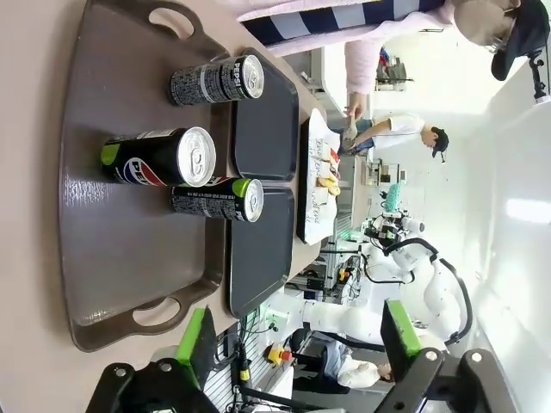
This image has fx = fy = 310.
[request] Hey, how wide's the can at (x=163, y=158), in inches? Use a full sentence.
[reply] The can at (x=163, y=158) has a width of 2.0 inches.
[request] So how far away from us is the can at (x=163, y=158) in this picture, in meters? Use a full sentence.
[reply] Relative to the camera, the can at (x=163, y=158) sits at a depth of 0.269 meters.
